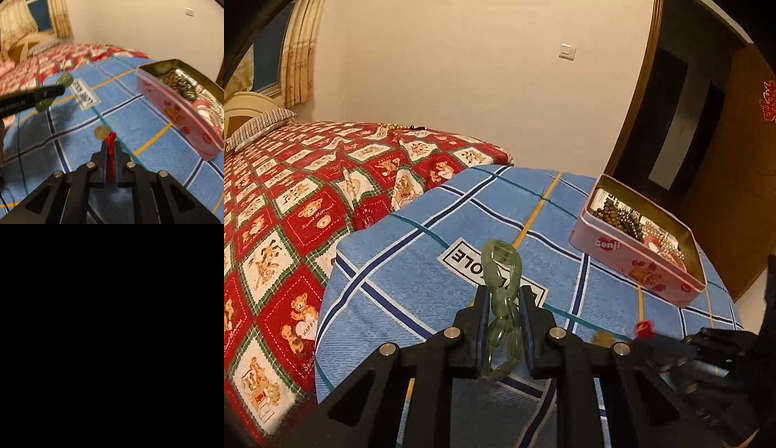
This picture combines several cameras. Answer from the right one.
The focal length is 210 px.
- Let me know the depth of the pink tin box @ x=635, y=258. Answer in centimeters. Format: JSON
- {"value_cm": 19.9}
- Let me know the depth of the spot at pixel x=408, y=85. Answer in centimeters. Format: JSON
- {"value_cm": 114.9}
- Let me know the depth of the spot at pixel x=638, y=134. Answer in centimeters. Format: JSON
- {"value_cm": 206.1}
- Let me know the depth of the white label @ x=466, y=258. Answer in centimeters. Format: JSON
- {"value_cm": 18.2}
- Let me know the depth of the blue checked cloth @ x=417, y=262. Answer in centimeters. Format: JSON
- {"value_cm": 15.8}
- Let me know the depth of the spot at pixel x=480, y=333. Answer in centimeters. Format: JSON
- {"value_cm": 8.0}
